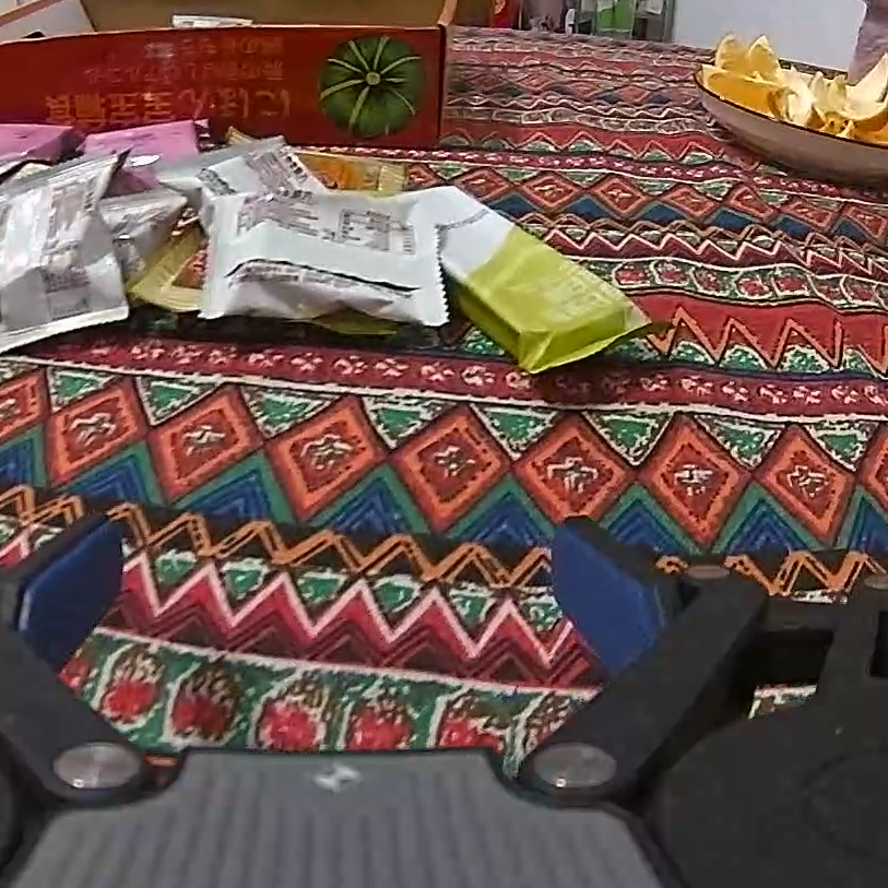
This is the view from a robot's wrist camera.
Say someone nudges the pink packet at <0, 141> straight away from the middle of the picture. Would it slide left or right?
Left.

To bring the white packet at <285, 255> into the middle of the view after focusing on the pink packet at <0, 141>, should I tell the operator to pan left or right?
Right.

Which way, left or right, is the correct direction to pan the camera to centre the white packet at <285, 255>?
Left.

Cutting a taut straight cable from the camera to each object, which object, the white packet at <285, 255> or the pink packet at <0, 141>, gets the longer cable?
The pink packet.

